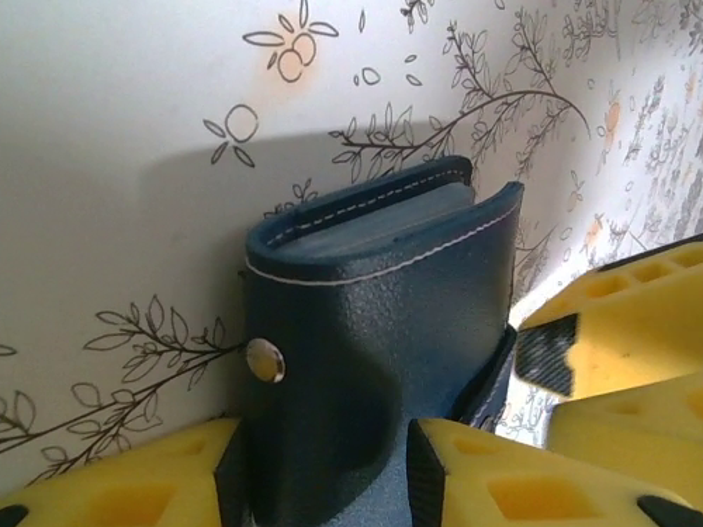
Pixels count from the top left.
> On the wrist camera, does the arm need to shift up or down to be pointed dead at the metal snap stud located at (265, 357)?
Up.
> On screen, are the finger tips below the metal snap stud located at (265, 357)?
Yes.
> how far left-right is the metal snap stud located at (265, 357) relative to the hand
0.010 meters to the left.
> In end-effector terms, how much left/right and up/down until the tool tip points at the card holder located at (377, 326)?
0.006 meters to the right; 0.026 meters up.
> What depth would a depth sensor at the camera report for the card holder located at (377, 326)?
0.079 meters.
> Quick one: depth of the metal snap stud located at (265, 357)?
0.077 meters.
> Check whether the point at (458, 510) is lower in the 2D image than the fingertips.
Yes.
